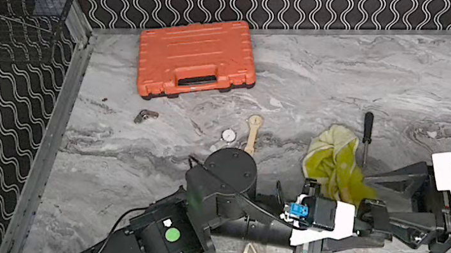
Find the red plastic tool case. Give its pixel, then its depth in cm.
(217, 57), 111.7 cm
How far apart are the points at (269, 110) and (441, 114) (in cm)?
39.1
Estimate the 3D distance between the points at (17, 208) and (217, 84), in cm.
48.6
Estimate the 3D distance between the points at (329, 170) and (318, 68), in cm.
29.6
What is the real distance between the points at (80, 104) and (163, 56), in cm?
21.9
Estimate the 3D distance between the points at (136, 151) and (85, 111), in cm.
16.8
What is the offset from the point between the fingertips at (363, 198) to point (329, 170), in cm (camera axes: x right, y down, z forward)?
-0.4, 3.7, 38.1
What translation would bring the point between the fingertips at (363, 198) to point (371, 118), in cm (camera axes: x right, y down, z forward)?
9.9, -5.9, 48.1
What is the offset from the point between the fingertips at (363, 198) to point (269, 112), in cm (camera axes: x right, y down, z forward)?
-13.1, -7.2, 50.9
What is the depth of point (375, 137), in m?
1.036
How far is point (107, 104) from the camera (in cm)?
109.4
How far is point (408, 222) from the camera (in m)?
0.538
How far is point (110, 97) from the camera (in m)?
1.105
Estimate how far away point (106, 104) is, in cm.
109.4
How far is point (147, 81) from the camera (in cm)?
106.6
